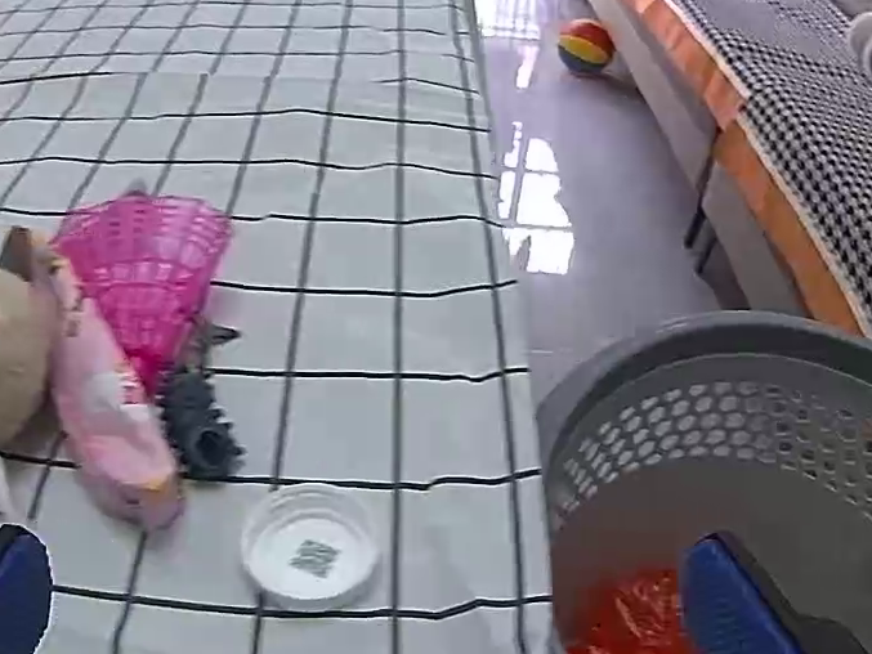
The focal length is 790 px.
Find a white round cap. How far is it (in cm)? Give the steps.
Location: (313, 552)
Opposite edges: (241, 546), (378, 546)
Span in the image = 378 − 241 = 137 px
Real span ≈ 4.1 cm
Depth = focal length × real span ÷ span in the image = 790 × 4.1 ÷ 137 = 23.6 cm
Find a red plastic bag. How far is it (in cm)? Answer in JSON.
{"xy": [627, 652], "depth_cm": 42.8}
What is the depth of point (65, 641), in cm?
20.2
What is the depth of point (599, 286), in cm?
151.9
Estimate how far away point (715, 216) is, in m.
1.395
